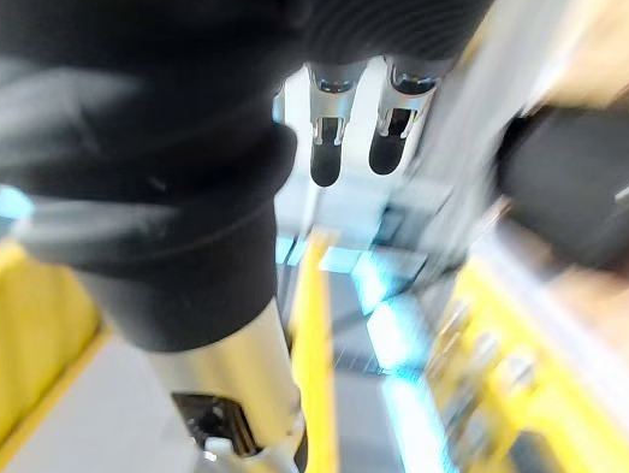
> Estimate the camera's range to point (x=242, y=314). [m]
0.078 m from the camera.
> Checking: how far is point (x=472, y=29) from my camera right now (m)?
0.078 m, roughly.
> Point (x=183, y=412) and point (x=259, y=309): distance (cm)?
Approximately 3.4 cm.
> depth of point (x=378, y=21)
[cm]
The depth is 7.0 cm.
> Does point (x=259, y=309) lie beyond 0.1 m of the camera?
no
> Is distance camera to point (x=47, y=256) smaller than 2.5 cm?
no
